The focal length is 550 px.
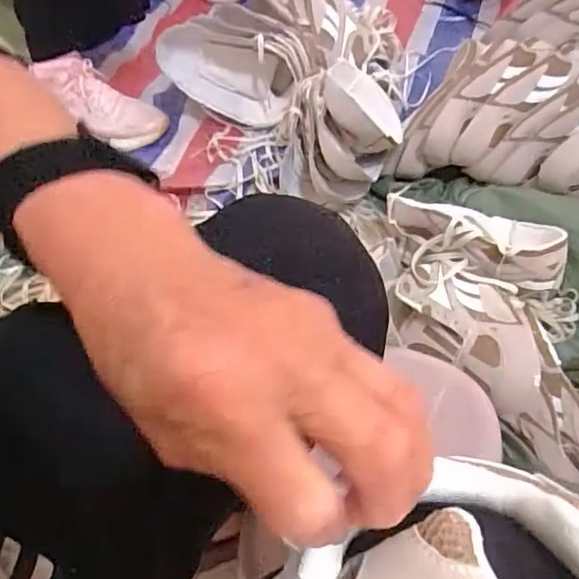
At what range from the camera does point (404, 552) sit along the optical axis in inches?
6.59

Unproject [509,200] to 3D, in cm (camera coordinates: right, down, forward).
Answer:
(31.8, -12.7, 76.8)

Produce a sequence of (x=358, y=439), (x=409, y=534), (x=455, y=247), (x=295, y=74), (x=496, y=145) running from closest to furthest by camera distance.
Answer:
(x=358, y=439)
(x=409, y=534)
(x=455, y=247)
(x=496, y=145)
(x=295, y=74)

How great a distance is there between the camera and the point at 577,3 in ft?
2.759

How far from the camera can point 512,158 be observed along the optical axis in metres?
0.780

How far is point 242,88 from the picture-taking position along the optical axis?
3.307 feet

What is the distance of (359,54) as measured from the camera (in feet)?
3.020

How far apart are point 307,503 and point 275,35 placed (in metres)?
0.933

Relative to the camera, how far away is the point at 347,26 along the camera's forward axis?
2.994 feet

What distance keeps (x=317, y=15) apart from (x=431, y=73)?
0.834 feet

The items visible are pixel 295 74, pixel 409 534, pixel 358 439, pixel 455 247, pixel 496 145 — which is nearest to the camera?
pixel 358 439

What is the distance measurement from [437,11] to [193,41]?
0.548 metres

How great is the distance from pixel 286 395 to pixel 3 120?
177 mm

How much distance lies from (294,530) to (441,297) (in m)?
0.524

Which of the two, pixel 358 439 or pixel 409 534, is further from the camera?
pixel 409 534

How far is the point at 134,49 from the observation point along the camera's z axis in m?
1.344

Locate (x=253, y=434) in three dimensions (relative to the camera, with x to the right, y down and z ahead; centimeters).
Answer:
(-0.8, 3.7, 13.8)

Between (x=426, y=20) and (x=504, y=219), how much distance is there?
0.615 metres

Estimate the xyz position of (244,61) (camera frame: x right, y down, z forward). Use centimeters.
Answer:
(-7.3, -39.3, 97.0)

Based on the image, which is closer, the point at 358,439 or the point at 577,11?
the point at 358,439

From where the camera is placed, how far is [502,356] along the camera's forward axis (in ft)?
1.809

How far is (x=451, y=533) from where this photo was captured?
16.4 cm

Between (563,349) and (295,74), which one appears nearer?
(563,349)
